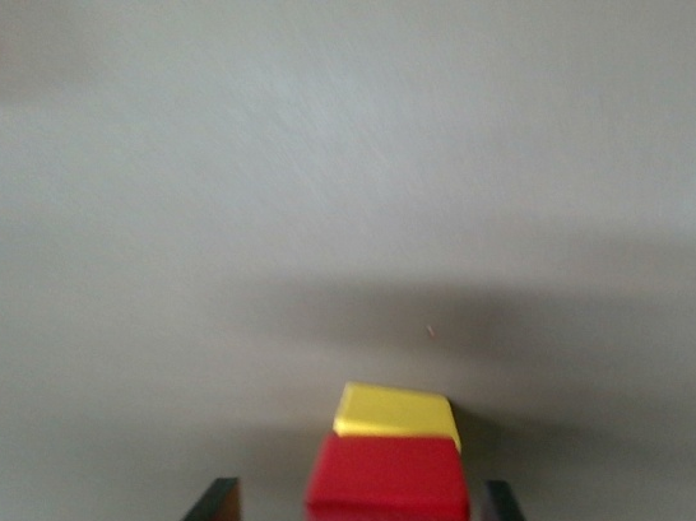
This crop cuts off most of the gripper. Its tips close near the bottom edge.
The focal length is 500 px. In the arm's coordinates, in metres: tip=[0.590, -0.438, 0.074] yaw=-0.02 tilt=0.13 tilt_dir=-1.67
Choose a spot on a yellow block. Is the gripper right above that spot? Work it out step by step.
Yellow block: pixel (370, 410)
Where the gripper would land: (361, 497)
Error right in the picture ≈ 0.000 m
Error up in the picture ≈ 0.004 m
Picture right, in the arm's axes = (cos(yaw), sin(yaw)) = (cos(-0.02), sin(-0.02)) = (1.000, -0.020)
Picture up, in the arm's axes = (-sin(yaw), cos(yaw)) = (0.020, 1.000)
Move = error right × picture right + error up × picture up = 0.000 × (1.000, -0.020) + 0.004 × (0.020, 1.000) = (0.000, 0.004) m
New position = tip + move = (0.590, -0.438) + (0.000, 0.004) = (0.590, -0.434) m
Length of the move = √(0.000² + 0.004²) = 0.004 m
Lined up (within 0.02 m)? 0.004 < 0.02, so yes
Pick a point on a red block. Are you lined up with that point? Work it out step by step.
Red block: pixel (386, 497)
Where the gripper would land: (361, 497)
Error right in the picture ≈ 0.008 m
Error up in the picture ≈ 0.002 m
Picture right, in the arm's axes = (cos(yaw), sin(yaw)) = (cos(-0.02), sin(-0.02)) = (1.000, -0.020)
Picture up, in the arm's axes = (-sin(yaw), cos(yaw)) = (0.020, 1.000)
Move = error right × picture right + error up × picture up = 0.008 × (1.000, -0.020) + 0.002 × (0.020, 1.000) = (0.008, 0.002) m
New position = tip + move = (0.590, -0.438) + (0.008, 0.002) = (0.598, -0.436) m
Length of the move = √(0.008² + 0.002²) = 0.008 m
Lined up (within 0.02 m)? 0.008 < 0.02, so yes
